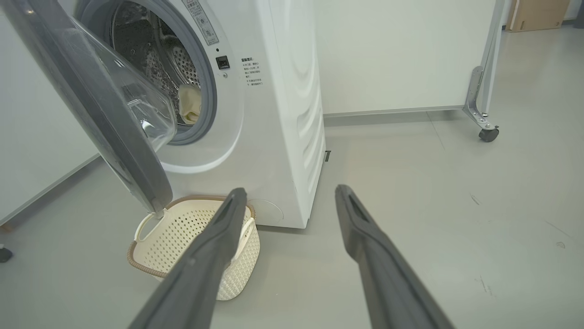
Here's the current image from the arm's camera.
the spot at pixel [55, 105] z-depth: 107.9 centimetres
depth reading for the spot at pixel [456, 64]: 87.1 centimetres
depth to the spot at pixel [331, 31]: 88.0 centimetres
range to the spot at pixel [449, 98]: 94.8 centimetres
farther one between the spot at pixel [268, 300] and the spot at pixel [216, 181]: the spot at pixel [216, 181]
the spot at pixel [295, 110] depth estimate: 50.7 centimetres
